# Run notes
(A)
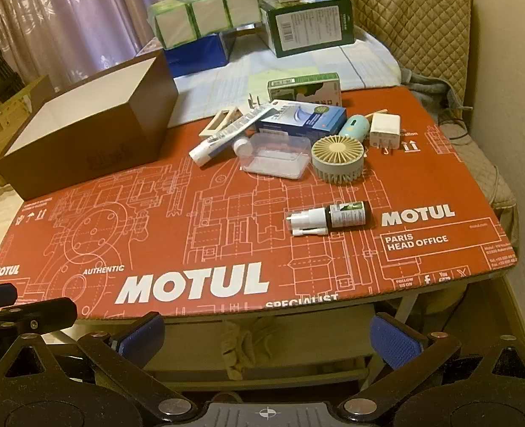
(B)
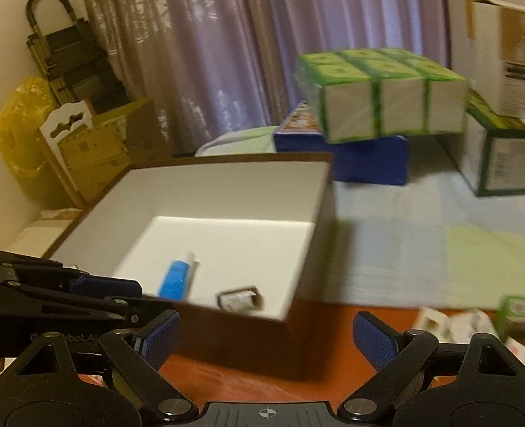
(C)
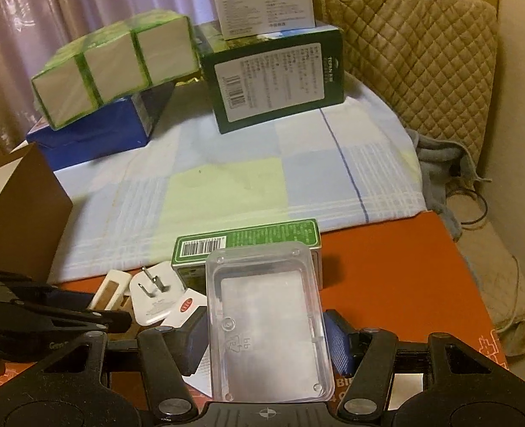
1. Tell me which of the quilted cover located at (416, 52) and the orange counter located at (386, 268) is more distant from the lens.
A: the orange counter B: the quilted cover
B
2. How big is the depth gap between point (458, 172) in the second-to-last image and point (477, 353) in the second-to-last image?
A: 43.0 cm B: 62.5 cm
A
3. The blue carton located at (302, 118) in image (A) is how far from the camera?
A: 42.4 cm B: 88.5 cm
A
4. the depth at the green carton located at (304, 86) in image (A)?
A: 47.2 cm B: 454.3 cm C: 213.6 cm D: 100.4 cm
A
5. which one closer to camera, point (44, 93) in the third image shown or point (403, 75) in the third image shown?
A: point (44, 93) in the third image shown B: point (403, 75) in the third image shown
A
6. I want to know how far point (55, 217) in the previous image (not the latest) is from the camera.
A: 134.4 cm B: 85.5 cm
A
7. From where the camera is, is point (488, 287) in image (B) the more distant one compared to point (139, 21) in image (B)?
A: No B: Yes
A
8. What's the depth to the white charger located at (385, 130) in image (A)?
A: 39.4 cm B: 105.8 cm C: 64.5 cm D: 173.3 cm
A
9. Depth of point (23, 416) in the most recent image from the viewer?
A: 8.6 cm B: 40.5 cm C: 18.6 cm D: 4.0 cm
D
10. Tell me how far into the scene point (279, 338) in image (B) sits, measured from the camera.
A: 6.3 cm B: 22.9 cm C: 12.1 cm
B
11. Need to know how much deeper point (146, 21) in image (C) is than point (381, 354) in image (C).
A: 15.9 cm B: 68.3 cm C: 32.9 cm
C
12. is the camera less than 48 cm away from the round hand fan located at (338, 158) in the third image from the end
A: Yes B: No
A
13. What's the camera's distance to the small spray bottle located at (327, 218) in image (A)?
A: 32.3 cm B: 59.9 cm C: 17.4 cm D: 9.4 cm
A
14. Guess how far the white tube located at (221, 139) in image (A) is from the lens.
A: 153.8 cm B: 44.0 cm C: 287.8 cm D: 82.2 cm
B
